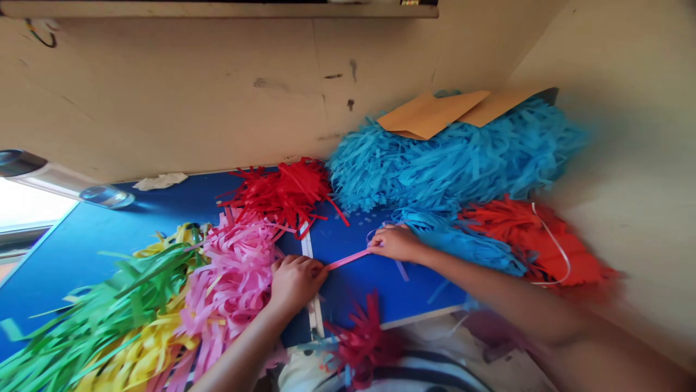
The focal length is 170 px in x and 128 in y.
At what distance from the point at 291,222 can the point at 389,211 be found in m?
0.255

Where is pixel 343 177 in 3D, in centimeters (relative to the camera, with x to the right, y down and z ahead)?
(-2.3, -6.5, 46.2)

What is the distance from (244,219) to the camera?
42.6cm

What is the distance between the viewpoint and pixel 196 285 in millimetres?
304

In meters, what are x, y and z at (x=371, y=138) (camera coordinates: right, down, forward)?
(0.044, -0.179, 0.403)

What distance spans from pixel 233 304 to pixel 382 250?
0.289m

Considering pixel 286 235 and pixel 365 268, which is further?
pixel 286 235

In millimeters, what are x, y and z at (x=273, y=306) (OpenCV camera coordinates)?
(-126, 235, 273)

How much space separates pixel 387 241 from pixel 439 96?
20.30 inches

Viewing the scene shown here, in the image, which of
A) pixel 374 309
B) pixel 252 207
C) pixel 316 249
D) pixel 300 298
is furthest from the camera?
pixel 252 207

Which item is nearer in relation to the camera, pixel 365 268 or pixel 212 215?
pixel 365 268

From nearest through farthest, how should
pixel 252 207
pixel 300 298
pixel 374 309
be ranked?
pixel 300 298
pixel 374 309
pixel 252 207

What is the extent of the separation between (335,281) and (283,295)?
10.1 cm

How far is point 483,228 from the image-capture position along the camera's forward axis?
0.407 meters

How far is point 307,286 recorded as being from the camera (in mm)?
294

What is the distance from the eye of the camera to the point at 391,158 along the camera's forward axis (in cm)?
41.0

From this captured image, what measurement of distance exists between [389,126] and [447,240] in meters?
0.375

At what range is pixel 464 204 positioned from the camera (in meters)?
0.435

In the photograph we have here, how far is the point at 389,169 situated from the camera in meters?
0.421

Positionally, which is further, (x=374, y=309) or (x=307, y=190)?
(x=307, y=190)

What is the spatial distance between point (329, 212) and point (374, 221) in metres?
0.126

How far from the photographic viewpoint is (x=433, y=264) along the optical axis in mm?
299

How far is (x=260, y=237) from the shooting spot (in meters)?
0.367
